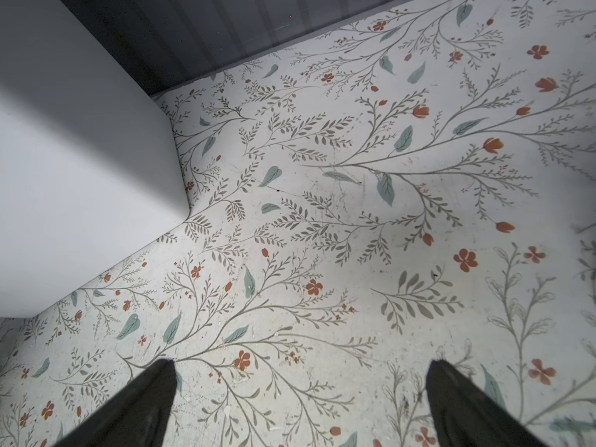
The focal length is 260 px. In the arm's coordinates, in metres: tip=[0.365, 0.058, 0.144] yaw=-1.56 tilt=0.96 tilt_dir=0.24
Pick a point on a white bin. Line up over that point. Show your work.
White bin: at (45, 179)
Where the gripper would land: (350, 366)
Gap right in the image ≈ -0.210 m
Gap up in the image ≈ 0.127 m
Image right, in the arm's axes = (cos(yaw), sin(yaw)) = (cos(-1.56), sin(-1.56)) = (0.011, -1.000)
Image up, in the arm's axes = (-sin(yaw), cos(yaw)) = (1.000, 0.011)
Move = gap right × image right + gap up × image up = -0.210 × (0.011, -1.000) + 0.127 × (1.000, 0.011) = (0.125, 0.211) m
New position = tip + move = (0.365, 0.058) + (0.125, 0.211) = (0.490, 0.269) m
Distance to move = √(0.125² + 0.211²) = 0.245 m
Lined up before moving (within 0.02 m)? 0.245 ≥ 0.02, so no
